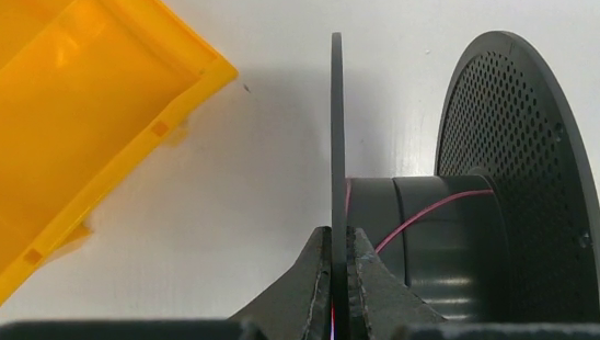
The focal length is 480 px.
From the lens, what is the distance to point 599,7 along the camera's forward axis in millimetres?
355

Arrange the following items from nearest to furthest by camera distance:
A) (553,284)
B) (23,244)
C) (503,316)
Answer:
(553,284)
(503,316)
(23,244)

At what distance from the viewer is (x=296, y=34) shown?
33.2 centimetres

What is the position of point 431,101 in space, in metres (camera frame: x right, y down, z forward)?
(0.097, -0.050, 0.342)

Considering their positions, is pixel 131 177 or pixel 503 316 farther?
pixel 131 177

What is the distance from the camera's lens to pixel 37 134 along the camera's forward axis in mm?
318

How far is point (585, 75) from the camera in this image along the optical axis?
35.5cm

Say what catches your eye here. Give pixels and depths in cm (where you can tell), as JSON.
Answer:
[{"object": "hair-fine reddish-brown wire", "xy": [453, 196]}, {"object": "thin plain flange", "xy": [337, 131]}, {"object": "dark grey two-flanged spool", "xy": [520, 185]}, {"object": "open yellow plastic bin", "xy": [33, 120], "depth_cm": 31.8}, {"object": "hub", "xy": [449, 251], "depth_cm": 16.7}]

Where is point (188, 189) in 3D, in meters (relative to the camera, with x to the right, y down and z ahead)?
(-0.073, 0.013, 0.327)

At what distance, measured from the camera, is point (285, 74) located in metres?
0.332

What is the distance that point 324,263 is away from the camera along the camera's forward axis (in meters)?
0.108

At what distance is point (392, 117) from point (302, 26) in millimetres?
89

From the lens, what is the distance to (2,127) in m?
0.316

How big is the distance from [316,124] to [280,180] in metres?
0.046

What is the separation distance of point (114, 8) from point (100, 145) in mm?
87

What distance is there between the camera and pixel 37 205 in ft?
1.043

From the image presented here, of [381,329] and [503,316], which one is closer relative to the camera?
[381,329]

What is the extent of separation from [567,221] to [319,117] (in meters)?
0.229
